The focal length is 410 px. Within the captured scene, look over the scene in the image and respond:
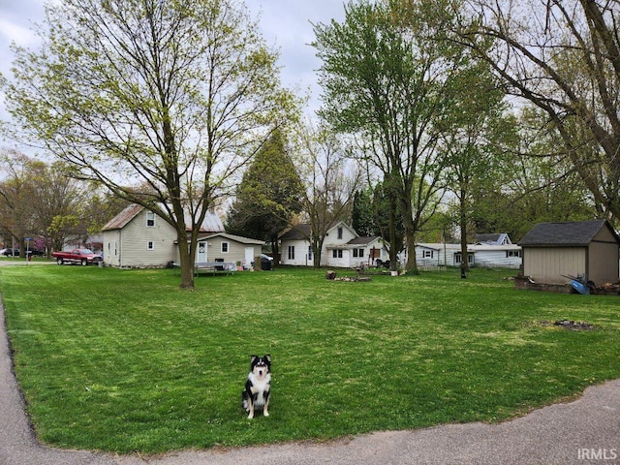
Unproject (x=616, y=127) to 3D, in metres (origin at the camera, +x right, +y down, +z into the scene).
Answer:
(6.80, -2.33, 9.05)

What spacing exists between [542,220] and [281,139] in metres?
22.2

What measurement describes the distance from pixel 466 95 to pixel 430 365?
7546mm

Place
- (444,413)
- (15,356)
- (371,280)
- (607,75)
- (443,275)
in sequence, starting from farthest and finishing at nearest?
(443,275), (371,280), (607,75), (15,356), (444,413)

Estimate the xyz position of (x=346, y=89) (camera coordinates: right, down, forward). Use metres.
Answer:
(2.35, -9.26, 26.44)

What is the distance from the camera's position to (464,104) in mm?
11180

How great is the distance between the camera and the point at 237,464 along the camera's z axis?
147 inches

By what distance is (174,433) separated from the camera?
4.33m

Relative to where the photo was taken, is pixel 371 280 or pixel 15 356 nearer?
pixel 15 356

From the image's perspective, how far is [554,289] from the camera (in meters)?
18.9

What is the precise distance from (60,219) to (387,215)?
1100 inches

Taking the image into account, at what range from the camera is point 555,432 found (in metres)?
4.38

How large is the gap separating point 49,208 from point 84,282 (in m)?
31.8

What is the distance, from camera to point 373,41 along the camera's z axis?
969 inches

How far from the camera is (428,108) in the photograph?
2500cm

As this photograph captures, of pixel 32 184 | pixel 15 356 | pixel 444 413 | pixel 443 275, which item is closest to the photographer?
pixel 444 413

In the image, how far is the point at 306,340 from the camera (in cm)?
870

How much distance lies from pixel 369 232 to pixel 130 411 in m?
41.7

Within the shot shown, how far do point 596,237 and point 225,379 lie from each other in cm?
2004

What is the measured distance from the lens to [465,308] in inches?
528

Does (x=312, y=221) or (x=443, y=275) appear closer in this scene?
(x=443, y=275)

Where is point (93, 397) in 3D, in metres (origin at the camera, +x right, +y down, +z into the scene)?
(-2.83, 2.16, 5.33)

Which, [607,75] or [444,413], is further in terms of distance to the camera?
[607,75]
